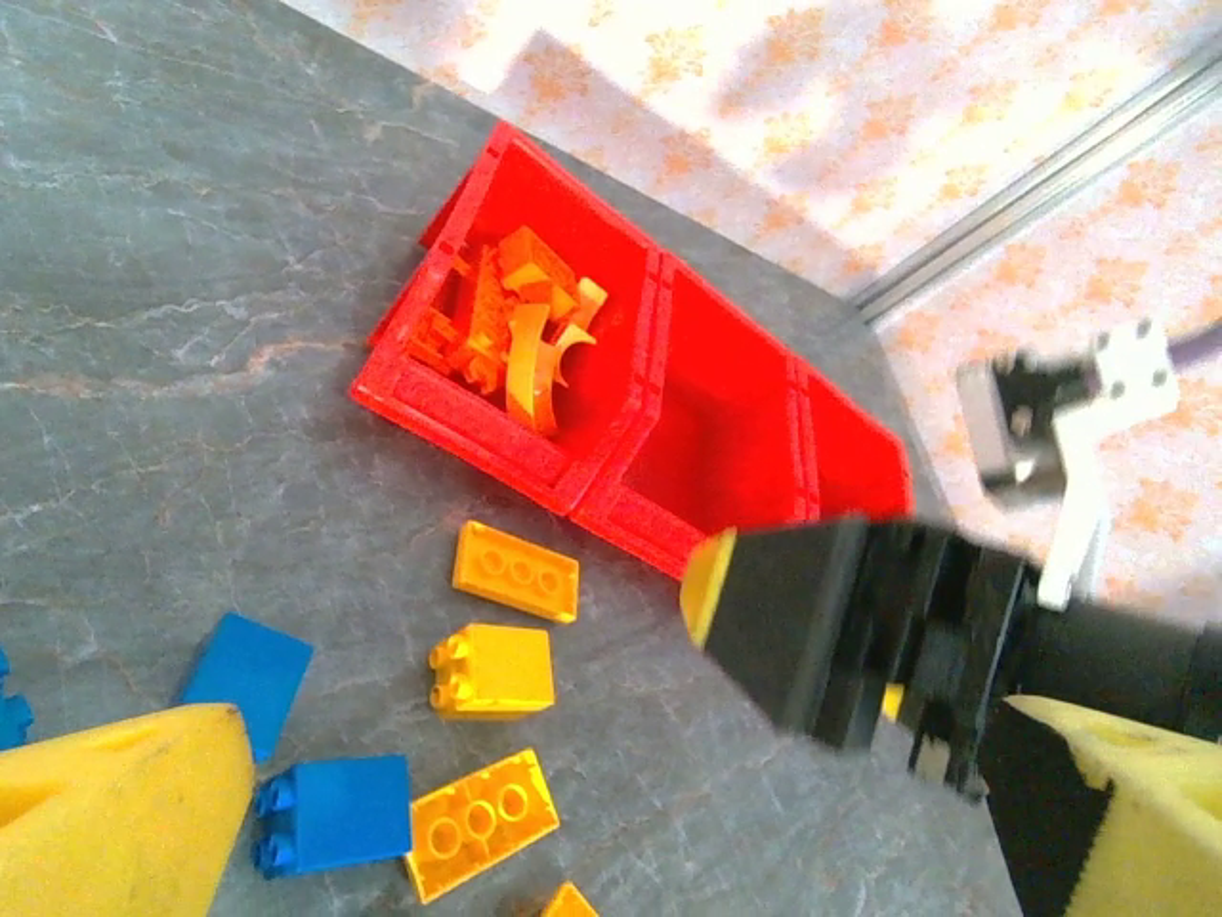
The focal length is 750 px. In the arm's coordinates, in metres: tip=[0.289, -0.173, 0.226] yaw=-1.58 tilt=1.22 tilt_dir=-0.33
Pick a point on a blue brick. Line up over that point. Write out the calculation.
Blue brick: pixel (333, 812)
Going straight down, the gripper lands at: (155, 906)
Error right in the picture: about 0.037 m
Error up in the picture: about 0.025 m
Picture right, in the arm's axes = (cos(yaw), sin(yaw)) = (cos(-1.58), sin(-1.58)) = (-0.009, -1.000)
Picture up, in the arm's axes = (-sin(yaw), cos(yaw)) = (1.000, -0.009)
Move = error right * picture right + error up * picture up = 0.037 * (-0.009, -1.000) + 0.025 * (1.000, -0.009) = (0.025, -0.037) m
Goal = tip + move = (0.289, -0.173) + (0.025, -0.037) = (0.314, -0.210) m
Distance to move = sqrt(0.025^2 + (-0.037)^2) = 0.045 m
Lined up to begin with (within 0.02 m)? 0.045 >= 0.02, so no
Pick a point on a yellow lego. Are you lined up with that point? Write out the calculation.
Yellow lego: pixel (472, 822)
Going straight down, the gripper lands at: (155, 906)
Error right in the picture: about 0.096 m
Error up in the picture: about 0.033 m
Picture right, in the arm's axes = (cos(yaw), sin(yaw)) = (cos(-1.58), sin(-1.58)) = (-0.009, -1.000)
Picture up, in the arm's axes = (-sin(yaw), cos(yaw)) = (1.000, -0.009)
Move = error right * picture right + error up * picture up = 0.096 * (-0.009, -1.000) + 0.033 * (1.000, -0.009) = (0.032, -0.096) m
Goal = tip + move = (0.289, -0.173) + (0.032, -0.096) = (0.321, -0.269) m
Distance to move = sqrt(0.032^2 + (-0.096)^2) = 0.101 m
Lined up (within 0.02 m)? 0.101 >= 0.02, so no
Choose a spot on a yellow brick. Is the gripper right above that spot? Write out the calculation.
Yellow brick: pixel (493, 669)
Going straight down, the gripper lands at: (155, 906)
Error right in the picture: about 0.090 m
Error up in the picture: about 0.087 m
Picture right, in the arm's axes = (cos(yaw), sin(yaw)) = (cos(-1.58), sin(-1.58)) = (-0.009, -1.000)
Picture up, in the arm's axes = (-sin(yaw), cos(yaw)) = (1.000, -0.009)
Move = error right * picture right + error up * picture up = 0.090 * (-0.009, -1.000) + 0.087 * (1.000, -0.009) = (0.086, -0.091) m
Goal = tip + move = (0.289, -0.173) + (0.086, -0.091) = (0.375, -0.264) m
Distance to move = sqrt(0.086^2 + (-0.091)^2) = 0.125 m
Lined up (within 0.02 m)? 0.125 >= 0.02, so no
